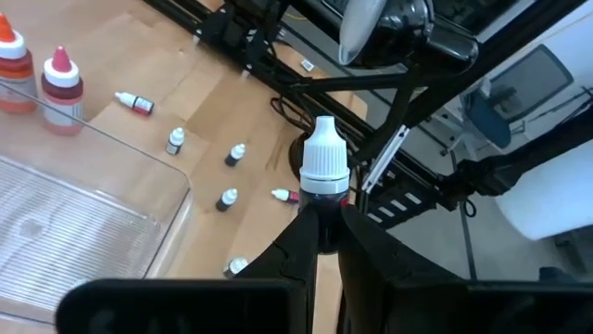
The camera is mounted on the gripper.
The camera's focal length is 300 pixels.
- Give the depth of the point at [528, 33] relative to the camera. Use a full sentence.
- From where the picture was taken, the point at [528, 33] is about 407 millimeters away.
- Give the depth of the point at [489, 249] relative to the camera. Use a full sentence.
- From where the picture was taken, the point at [489, 249] is about 2350 millimeters away.
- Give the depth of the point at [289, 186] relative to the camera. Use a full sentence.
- From where the picture was taken, the point at [289, 186] is about 516 millimeters away.
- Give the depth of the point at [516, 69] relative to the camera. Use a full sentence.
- From where the picture was taken, the point at [516, 69] is about 2824 millimeters away.
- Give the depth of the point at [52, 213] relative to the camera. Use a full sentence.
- From where the picture was taken, the point at [52, 213] is about 317 millimeters away.
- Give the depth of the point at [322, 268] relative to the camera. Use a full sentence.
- From where the picture was taken, the point at [322, 268] is about 471 millimeters away.
